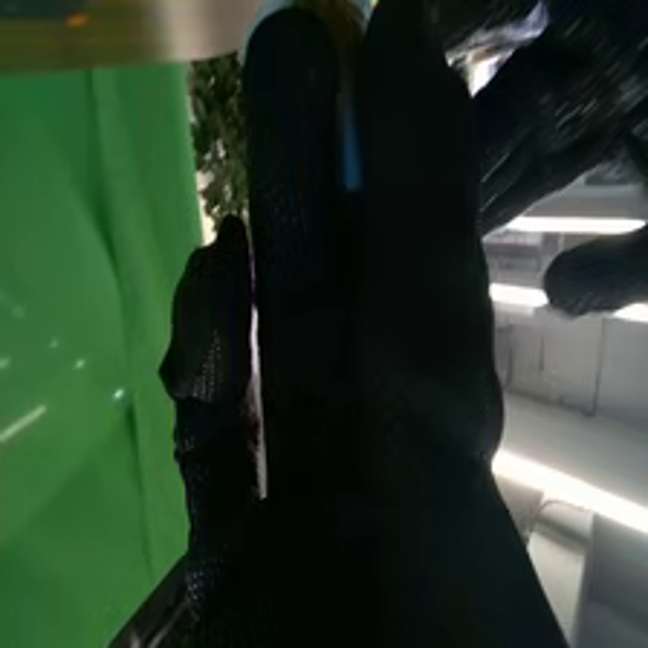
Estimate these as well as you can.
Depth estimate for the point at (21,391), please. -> 93.0 cm
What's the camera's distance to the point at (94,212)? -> 102.2 cm
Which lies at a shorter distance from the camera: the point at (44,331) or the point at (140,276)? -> the point at (44,331)
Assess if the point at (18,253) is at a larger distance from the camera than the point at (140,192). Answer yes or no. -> no
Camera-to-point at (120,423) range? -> 111.9 cm
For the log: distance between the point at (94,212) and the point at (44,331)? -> 24.1 cm
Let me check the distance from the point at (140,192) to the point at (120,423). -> 45.4 cm
